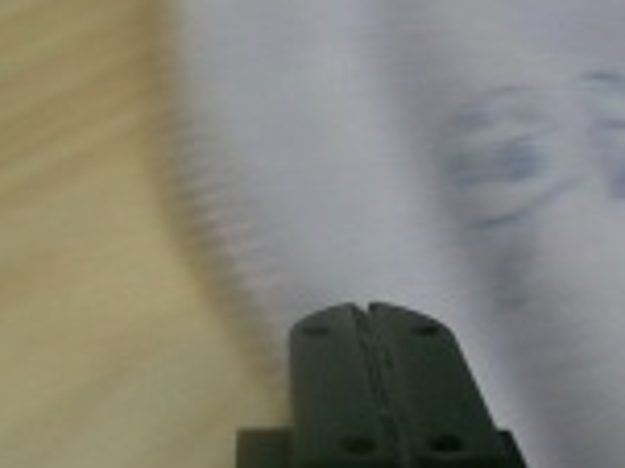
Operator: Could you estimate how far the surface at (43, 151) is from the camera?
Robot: Roughly 13.0 cm
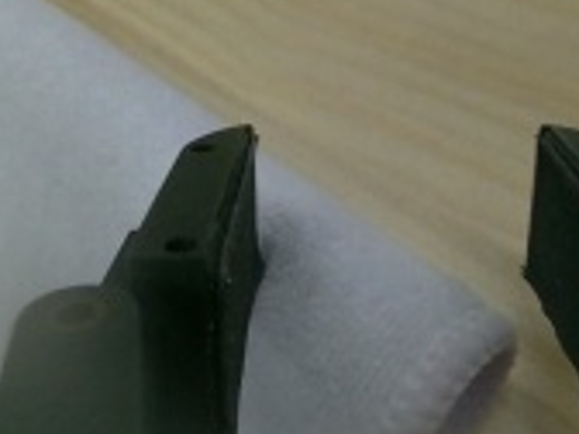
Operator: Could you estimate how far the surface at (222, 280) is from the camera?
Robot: Roughly 7.5 cm
